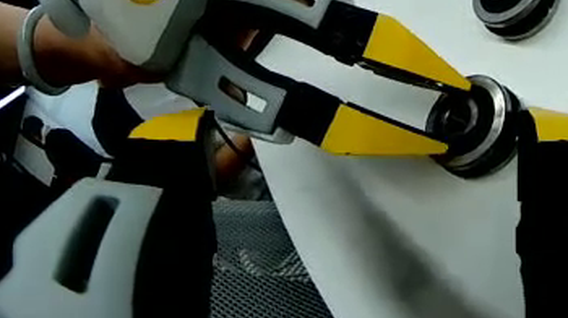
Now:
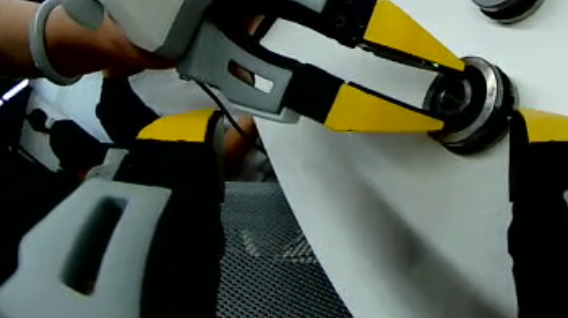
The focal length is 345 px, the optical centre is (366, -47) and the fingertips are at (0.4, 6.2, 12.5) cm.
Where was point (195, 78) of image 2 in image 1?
[185, 94]
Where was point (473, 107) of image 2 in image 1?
[479, 129]
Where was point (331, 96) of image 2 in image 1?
[328, 117]
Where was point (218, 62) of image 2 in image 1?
[208, 78]
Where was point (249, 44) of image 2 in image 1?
[241, 60]
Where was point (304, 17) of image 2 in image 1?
[300, 32]
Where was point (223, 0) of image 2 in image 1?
[214, 13]
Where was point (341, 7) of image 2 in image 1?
[339, 22]
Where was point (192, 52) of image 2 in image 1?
[181, 67]
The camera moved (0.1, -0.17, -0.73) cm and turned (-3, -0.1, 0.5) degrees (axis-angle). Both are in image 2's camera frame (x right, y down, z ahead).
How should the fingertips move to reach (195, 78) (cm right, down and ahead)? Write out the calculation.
Same point in image 1: (185, 94)
Lens distortion: too large to triangulate
Depth: about 14.8 cm
Right of the camera: about -8.5 cm
Down from the camera: about 6.2 cm
From the fingertips = (right, down, depth) - fingertips = (-8.5, 6.2, 14.8) - (0.4, 6.2, 12.5) = (-8.9, 0.0, 2.3) cm
Is that point where the fingertips would close? no
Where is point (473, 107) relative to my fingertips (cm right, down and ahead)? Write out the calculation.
Same point in image 1: (479, 129)
Lens distortion: too large to triangulate
Depth: about 12.4 cm
Right of the camera: about 4.3 cm
Down from the camera: about 6.2 cm
From the fingertips = (right, down, depth) - fingertips = (4.3, 6.2, 12.4) - (0.4, 6.2, 12.5) = (3.9, 0.0, -0.1) cm
Is that point where the fingertips would close? maybe
